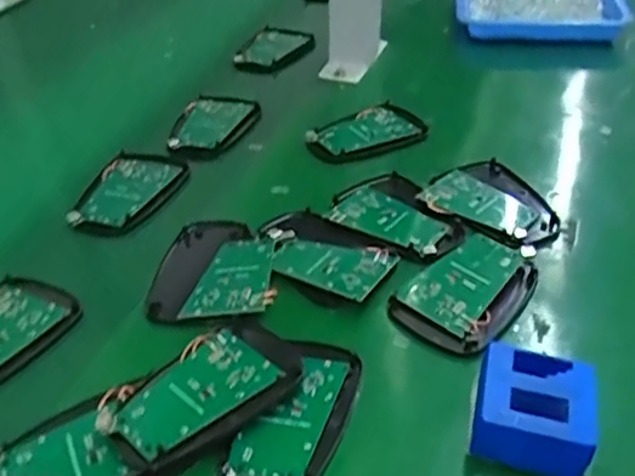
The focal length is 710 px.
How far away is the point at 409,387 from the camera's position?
14.88 inches

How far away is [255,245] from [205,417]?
0.14 meters

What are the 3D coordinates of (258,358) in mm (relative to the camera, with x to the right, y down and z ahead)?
(-31, 64, 375)

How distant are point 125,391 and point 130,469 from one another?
0.167ft

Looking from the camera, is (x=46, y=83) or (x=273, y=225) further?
(x=46, y=83)

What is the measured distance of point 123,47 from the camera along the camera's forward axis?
2.629ft

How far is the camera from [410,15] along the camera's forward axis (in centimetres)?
81.7

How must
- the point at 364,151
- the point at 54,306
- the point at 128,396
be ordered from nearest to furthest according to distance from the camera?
1. the point at 128,396
2. the point at 54,306
3. the point at 364,151

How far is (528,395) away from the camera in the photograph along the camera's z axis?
0.33m

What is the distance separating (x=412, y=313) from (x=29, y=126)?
2.261ft

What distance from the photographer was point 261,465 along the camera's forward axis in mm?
336

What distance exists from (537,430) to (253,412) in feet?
0.45

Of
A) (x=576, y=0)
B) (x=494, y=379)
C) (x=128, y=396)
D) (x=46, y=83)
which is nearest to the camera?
(x=494, y=379)

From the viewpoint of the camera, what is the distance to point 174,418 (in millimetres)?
351

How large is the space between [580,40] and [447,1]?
0.15 metres

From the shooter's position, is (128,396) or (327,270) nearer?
(128,396)

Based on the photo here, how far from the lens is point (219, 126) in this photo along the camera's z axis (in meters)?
0.60

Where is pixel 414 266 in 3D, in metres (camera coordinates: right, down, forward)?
(0.062, 0.018, 0.450)

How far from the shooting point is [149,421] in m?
0.35

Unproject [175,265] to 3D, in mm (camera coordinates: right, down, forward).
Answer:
(-128, 25, 646)

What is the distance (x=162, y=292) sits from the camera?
66.1 cm

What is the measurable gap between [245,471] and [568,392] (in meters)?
0.16

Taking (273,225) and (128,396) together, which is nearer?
(128,396)
